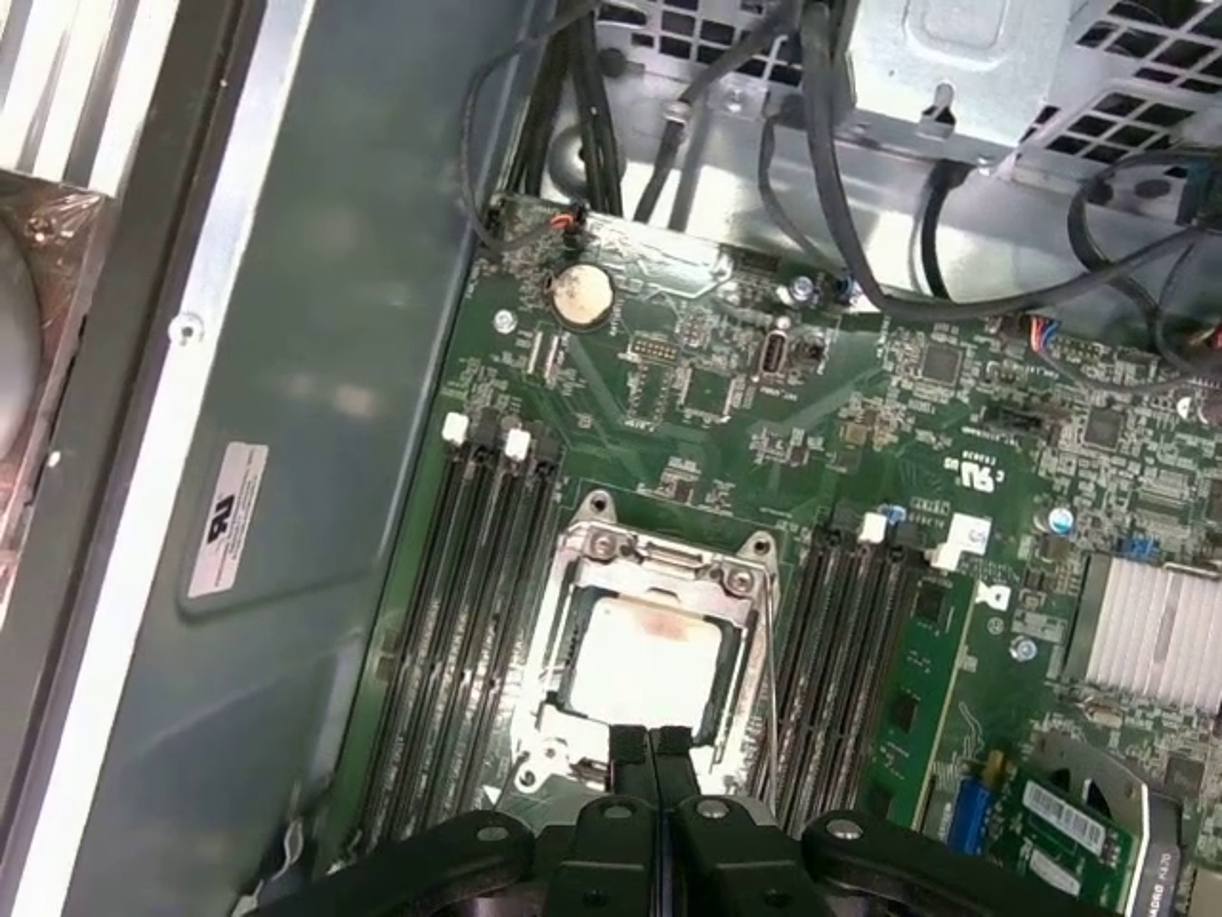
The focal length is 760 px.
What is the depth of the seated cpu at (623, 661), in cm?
24.4
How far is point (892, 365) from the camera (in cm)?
25.4
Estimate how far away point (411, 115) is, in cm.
18.1
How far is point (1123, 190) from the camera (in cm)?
27.1
